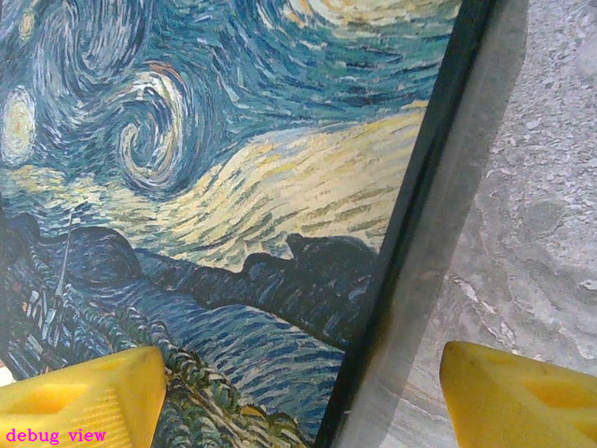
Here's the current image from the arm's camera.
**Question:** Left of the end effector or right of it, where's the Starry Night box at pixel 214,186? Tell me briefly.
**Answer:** Left!

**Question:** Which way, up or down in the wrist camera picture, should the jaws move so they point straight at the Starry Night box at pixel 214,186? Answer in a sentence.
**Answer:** I'd say up.

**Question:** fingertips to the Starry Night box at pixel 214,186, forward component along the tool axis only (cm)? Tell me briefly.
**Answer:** 1.1 cm ahead.

